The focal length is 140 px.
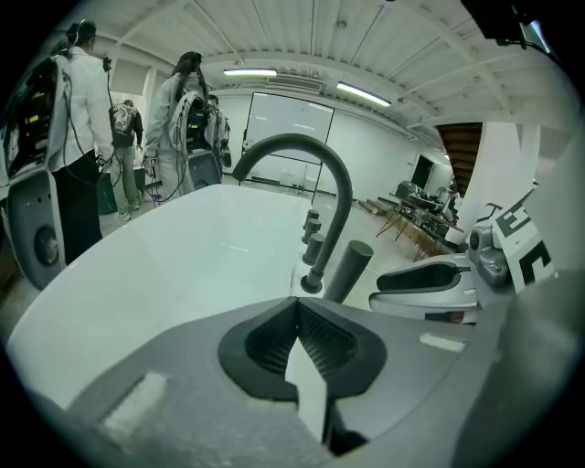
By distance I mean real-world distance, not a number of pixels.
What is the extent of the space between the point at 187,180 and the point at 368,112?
163.97 inches

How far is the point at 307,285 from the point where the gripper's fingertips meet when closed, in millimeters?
208

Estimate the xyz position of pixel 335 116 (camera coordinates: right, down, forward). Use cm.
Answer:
(105.4, -297.4, 285.5)

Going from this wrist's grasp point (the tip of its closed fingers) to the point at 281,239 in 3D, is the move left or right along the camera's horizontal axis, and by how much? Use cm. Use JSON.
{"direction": "left", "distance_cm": 5.6}

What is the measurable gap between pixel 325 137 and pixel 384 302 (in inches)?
86.00

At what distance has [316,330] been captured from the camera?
0.077 m

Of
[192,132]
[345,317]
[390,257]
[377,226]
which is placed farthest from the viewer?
[377,226]

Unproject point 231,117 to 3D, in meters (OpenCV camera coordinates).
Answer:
(-1.698, -3.100, 2.896)

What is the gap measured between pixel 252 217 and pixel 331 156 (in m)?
0.474

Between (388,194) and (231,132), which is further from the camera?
(388,194)

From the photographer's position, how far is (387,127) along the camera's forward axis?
9.269ft

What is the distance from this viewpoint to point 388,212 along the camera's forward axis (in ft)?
10.152

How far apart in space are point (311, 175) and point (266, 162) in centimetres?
123.8

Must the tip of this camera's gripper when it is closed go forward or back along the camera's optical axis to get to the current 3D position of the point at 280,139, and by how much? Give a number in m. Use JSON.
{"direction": "forward", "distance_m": 0.061}

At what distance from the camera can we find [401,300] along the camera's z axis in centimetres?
9.8

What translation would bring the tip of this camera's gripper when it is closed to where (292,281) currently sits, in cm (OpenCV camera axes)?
(-1.2, 6.7, 21.8)

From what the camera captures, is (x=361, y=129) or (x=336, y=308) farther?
(x=361, y=129)

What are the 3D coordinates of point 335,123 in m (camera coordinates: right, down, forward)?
(1.034, -2.795, 2.946)

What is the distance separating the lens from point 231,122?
296.2cm

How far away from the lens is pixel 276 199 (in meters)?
0.844

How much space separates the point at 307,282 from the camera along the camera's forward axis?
1.005 feet

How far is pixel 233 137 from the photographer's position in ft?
10.341

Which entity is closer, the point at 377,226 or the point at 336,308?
the point at 336,308

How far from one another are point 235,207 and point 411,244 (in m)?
2.853

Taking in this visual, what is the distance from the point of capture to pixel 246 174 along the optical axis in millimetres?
198

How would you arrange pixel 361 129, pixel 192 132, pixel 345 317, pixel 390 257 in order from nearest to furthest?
1. pixel 345 317
2. pixel 192 132
3. pixel 390 257
4. pixel 361 129

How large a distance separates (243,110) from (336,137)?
8.458ft
